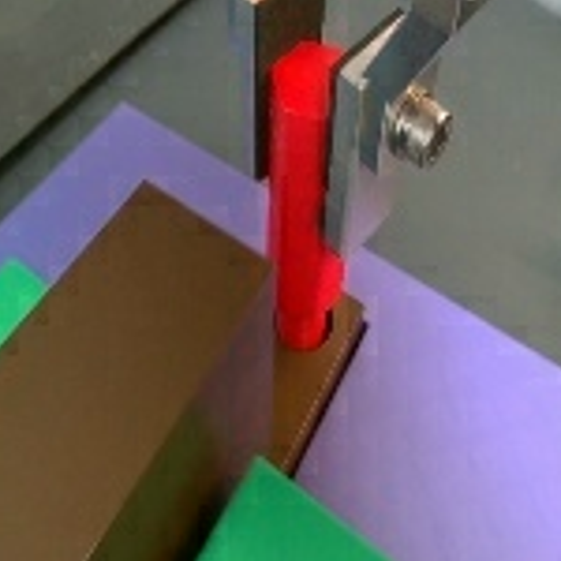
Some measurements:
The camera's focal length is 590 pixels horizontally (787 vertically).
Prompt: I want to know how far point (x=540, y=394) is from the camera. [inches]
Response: 7.4 inches

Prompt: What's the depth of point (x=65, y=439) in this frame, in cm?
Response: 8.5 centimetres

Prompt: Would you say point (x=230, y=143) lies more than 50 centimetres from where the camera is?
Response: no

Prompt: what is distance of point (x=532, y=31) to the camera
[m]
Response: 0.401 metres

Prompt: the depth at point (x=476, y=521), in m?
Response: 0.165 metres

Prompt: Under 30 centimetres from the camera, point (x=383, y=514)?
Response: yes

